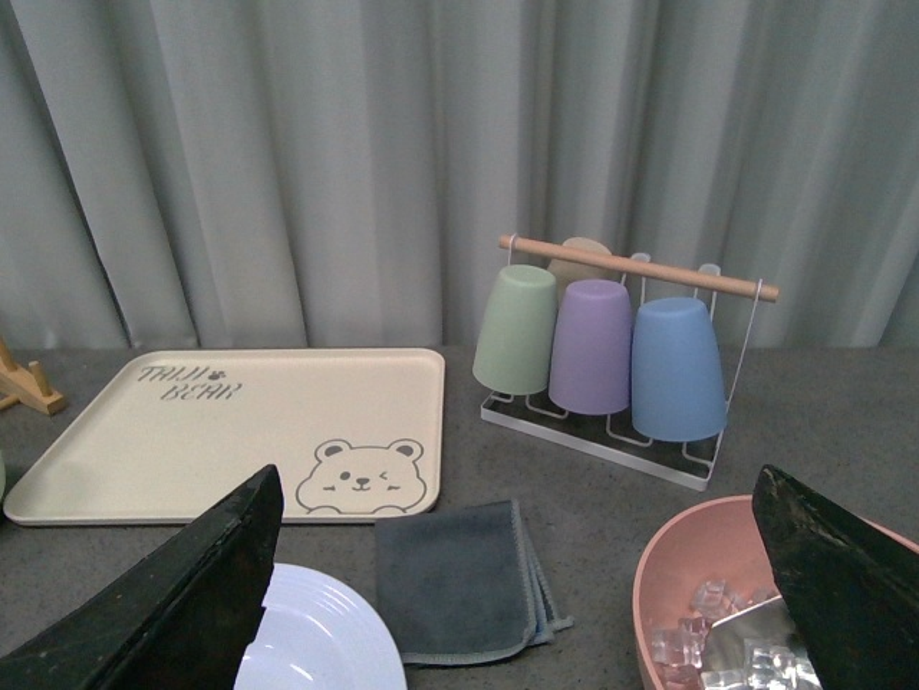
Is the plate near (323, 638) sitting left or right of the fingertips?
left
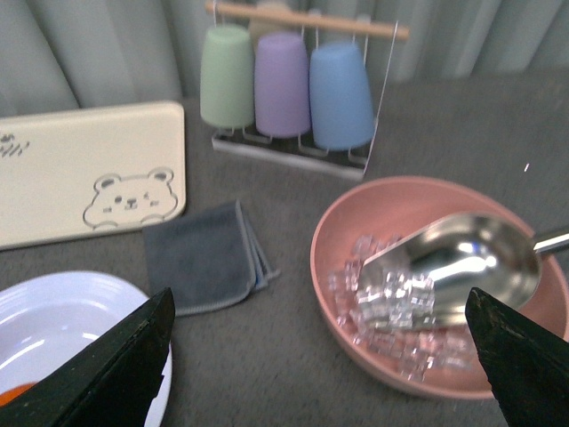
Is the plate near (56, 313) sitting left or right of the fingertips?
left
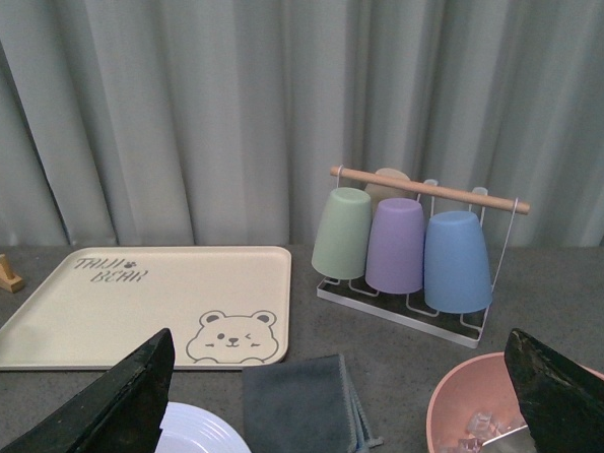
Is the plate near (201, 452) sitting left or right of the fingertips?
left
